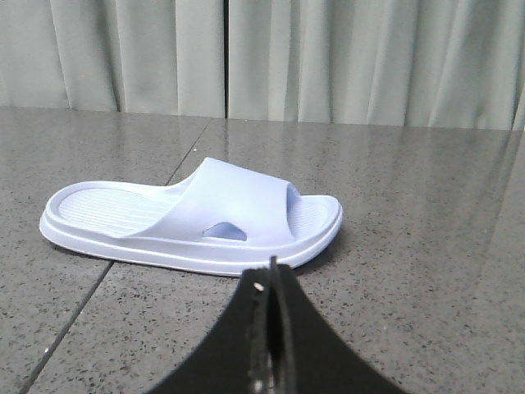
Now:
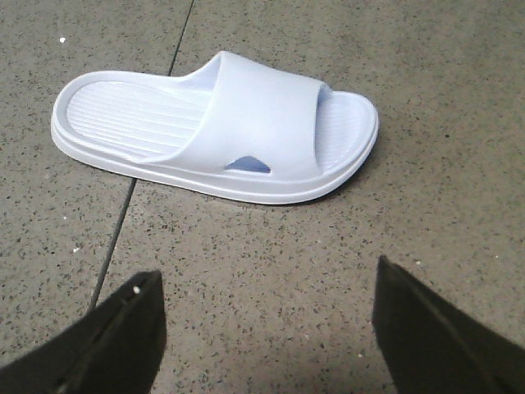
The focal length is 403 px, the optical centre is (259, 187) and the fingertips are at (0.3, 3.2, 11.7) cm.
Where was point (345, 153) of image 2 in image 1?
[316, 229]
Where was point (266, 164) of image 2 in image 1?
[242, 230]
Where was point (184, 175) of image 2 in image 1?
[162, 247]
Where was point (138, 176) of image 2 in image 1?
[116, 256]
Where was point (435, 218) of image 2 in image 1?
[412, 287]
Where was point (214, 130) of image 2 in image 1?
[194, 200]
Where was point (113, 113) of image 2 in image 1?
[101, 210]
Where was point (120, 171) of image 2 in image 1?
[99, 252]
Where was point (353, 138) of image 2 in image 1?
[321, 220]
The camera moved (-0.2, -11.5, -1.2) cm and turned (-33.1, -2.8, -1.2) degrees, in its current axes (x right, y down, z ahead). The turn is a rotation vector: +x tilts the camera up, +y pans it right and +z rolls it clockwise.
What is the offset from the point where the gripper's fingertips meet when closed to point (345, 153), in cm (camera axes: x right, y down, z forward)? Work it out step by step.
Match in image 1: (316, 229)
Lens distortion: small
With the camera's turn undone = (316, 229) rotated by (33.1, 2.8, 1.2) degrees = (346, -19)
Parallax in y = -19 − 153 = -172 px
Pixels from centre = -19 − 187 = -206 px
Depth = (focal length × move down − pixels from centre × move ahead) / parallax = (403 × (-11.5) − (-206) × (-1.2)) / (-172) = (-4634.5 − 247.2) / (-172) = -4881.7 / (-172) = 28.4 cm
Right of the camera = (x − centre x) × depth / focal length = (345 − 259) × 28.4 / 403 = 6.1 cm
Down from the camera = (y − centre y) × depth / focal length = (153 − 187) × 28.4 / 403 = -2.4 cm
Offset = (right, down, depth) − fingertips = (6.1, -2.4, 28.4) − (0.3, 3.2, 11.7) = (5.8, -5.6, 16.7) cm
Between the fingers? no
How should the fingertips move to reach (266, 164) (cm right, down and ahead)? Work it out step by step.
Match in image 1: (242, 230)
Lens distortion: small
With the camera's turn undone = (242, 230) rotated by (33.1, 2.8, 1.2) degrees = (263, -19)
Parallax in y = -19 − 164 = -183 px
Pixels from centre = -19 − 187 = -206 px
Depth = (focal length × move down − pixels from centre × move ahead) / parallax = (403 × (-11.5) − (-206) × (-1.2)) / (-183) = (-4634.5 − 247.2) / (-183) = -4881.7 / (-183) = 26.7 cm
Right of the camera = (x − centre x) × depth / focal length = (266 − 259) × 26.7 / 403 = 0.5 cm
Down from the camera = (y − centre y) × depth / focal length = (164 − 187) × 26.7 / 403 = -1.5 cm
Offset = (right, down, depth) − fingertips = (0.5, -1.5, 26.7) − (0.3, 3.2, 11.7) = (0.2, -4.7, 15.0) cm
Between the fingers? no
